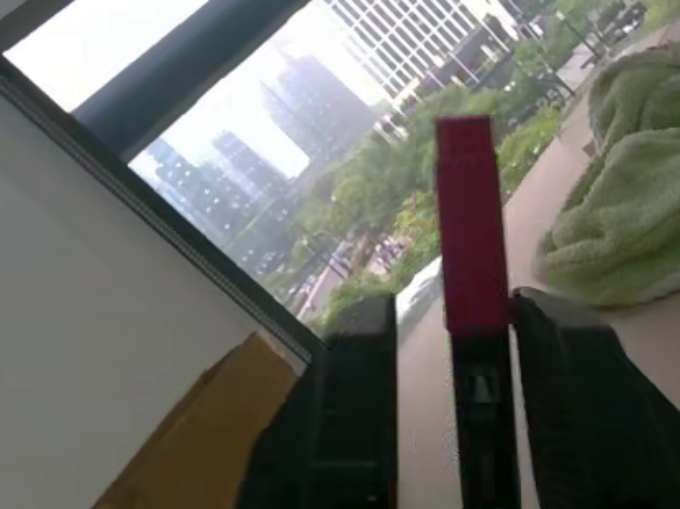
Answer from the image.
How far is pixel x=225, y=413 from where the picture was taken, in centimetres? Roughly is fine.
41 cm, roughly.
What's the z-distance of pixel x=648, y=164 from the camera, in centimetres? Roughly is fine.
That's 38 cm.
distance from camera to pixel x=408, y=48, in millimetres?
That's 1112 mm.
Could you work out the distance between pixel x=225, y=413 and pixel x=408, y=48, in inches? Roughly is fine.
My estimate is 34 in.
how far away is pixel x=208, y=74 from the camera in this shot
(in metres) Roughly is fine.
0.95 m from the camera.
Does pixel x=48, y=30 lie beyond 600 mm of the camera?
yes
